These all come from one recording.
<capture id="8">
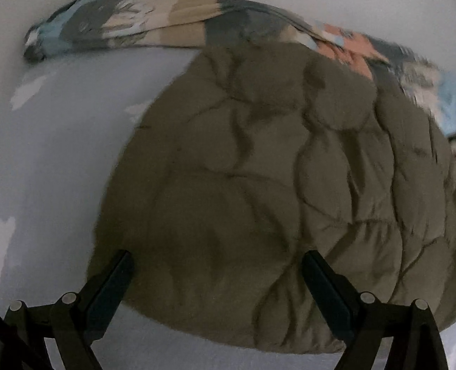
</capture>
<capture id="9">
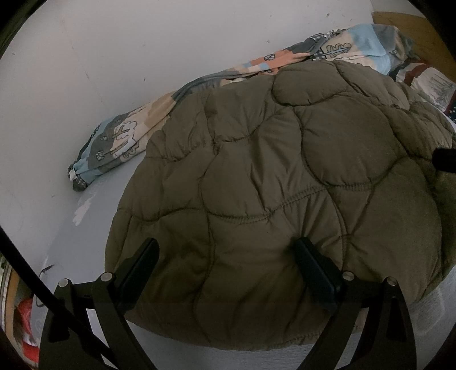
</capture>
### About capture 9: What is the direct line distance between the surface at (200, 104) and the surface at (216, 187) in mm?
122 millimeters.

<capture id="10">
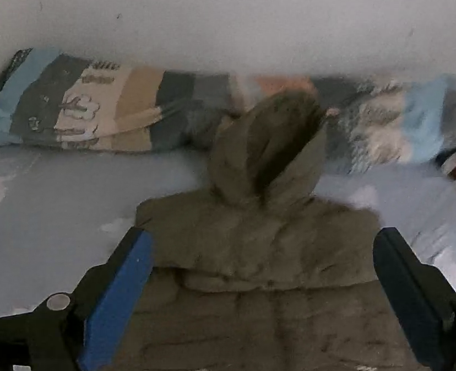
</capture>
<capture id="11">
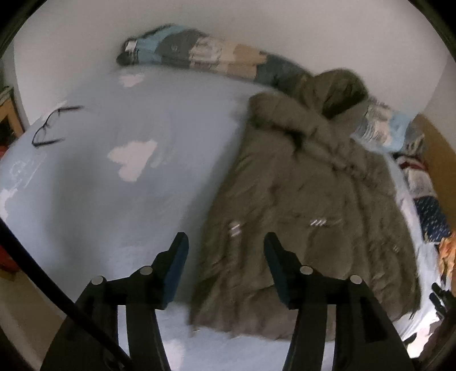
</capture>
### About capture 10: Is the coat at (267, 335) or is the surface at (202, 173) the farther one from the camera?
The surface at (202, 173).

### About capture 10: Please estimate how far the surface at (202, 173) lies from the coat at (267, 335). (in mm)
478 millimeters.

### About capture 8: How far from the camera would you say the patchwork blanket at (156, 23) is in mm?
402 millimeters.

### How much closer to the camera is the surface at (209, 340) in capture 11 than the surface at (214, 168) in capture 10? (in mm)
609 millimeters.

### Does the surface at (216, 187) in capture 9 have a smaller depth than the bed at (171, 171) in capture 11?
Yep.

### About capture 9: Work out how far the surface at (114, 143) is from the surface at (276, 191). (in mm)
665 millimeters.

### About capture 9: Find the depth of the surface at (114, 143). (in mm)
558 millimeters.

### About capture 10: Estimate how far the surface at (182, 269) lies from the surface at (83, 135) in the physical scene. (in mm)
513 millimeters.

